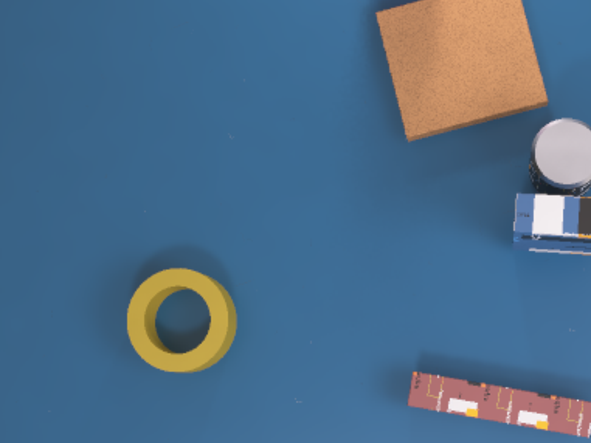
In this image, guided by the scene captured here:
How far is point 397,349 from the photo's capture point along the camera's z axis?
4.864ft

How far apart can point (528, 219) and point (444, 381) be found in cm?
22.7

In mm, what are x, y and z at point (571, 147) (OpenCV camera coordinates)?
(286, -76, 1371)

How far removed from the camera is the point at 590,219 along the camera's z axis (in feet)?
4.24

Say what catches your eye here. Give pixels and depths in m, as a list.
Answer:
- can [565, 158]: 1.371 m
- box [501, 405]: 1.415 m

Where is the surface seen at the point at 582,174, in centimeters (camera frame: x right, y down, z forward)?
(29.6, -4.9, 136.6)

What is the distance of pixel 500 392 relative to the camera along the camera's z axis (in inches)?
55.78

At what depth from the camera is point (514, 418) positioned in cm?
141.1

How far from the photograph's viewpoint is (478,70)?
148.2cm

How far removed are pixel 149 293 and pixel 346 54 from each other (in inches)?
13.97

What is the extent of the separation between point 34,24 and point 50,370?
41.4cm

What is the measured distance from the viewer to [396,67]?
149.6 centimetres

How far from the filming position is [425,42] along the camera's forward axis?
1.50 m

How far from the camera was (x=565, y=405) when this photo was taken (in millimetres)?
1405
